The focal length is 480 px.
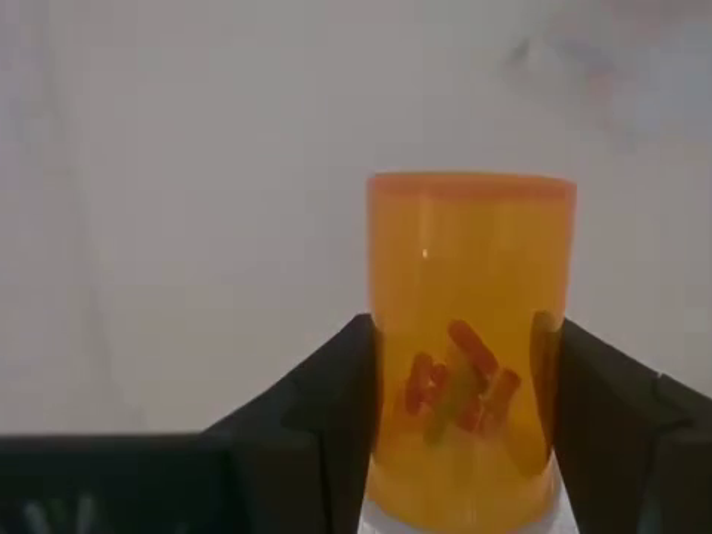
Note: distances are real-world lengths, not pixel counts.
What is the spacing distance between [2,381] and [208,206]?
135mm

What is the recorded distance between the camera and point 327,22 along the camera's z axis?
0.176m

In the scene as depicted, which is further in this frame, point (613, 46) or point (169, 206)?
point (169, 206)

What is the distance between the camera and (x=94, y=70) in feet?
0.646

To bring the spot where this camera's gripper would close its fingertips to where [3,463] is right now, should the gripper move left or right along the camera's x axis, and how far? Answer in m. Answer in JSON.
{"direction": "left", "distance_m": 0.045}

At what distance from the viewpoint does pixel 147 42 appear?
0.623ft

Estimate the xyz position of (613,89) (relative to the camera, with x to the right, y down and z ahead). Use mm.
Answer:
(91, -63, 161)

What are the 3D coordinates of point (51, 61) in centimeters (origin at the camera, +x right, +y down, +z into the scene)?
(-12.1, -8.2, 20.1)

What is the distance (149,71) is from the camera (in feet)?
0.629

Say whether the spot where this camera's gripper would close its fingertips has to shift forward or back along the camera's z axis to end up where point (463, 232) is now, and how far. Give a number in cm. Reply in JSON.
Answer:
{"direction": "back", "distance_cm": 2.1}

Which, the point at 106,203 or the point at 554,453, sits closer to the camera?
the point at 554,453

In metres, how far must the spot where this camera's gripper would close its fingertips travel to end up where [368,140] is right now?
0.100

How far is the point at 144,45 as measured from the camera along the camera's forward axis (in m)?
0.190

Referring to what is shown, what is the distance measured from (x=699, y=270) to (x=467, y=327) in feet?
0.446

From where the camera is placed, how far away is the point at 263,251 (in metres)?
0.197

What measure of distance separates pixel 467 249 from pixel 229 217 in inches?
5.19

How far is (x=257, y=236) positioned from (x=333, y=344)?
0.116 meters

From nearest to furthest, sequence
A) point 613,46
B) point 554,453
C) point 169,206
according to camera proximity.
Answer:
point 554,453 < point 613,46 < point 169,206

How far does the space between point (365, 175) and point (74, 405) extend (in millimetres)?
171

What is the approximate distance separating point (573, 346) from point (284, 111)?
14.2 cm

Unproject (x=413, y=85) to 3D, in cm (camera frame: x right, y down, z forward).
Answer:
(2.1, -6.7, 17.5)

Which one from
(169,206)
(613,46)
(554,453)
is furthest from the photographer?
(169,206)

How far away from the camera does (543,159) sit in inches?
6.75

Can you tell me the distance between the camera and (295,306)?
0.651 feet

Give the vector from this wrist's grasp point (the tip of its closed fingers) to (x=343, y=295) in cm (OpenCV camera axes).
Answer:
(-2.5, -0.6, 8.7)

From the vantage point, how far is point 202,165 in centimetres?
19.4
